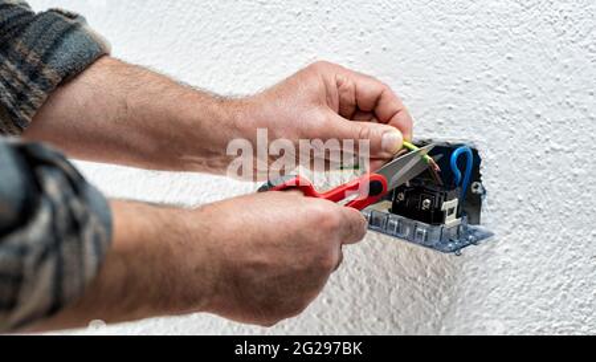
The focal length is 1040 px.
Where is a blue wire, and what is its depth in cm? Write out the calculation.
Pixel: (458, 173)
Edges: (462, 146), (462, 204)
Size in the image = 204 - 146 = 58 px
Actual size ≈ 4.9 cm
Distance = focal length * actual size / size in the image = 1040 * 4.9 / 58 = 87.9 cm
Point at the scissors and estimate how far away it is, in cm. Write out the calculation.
Pixel: (362, 183)
Edges: (258, 191), (427, 167)
Size in the image = sqrt((427 - 258)^2 + (191 - 167)^2) = 171 px
Actual size ≈ 14.3 cm
Distance = focal length * actual size / size in the image = 1040 * 14.3 / 171 = 87.0 cm
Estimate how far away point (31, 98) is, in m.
0.930
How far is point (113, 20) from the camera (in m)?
1.092
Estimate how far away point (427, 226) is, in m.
0.871
